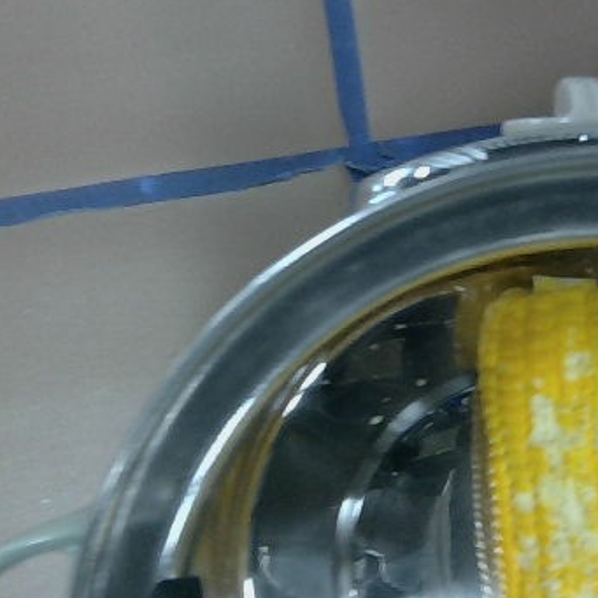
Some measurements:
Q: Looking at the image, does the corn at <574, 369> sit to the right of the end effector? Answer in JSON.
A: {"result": true}
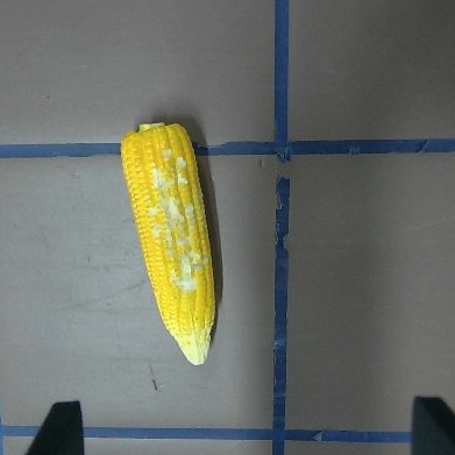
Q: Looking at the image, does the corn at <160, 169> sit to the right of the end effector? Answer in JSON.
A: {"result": false}
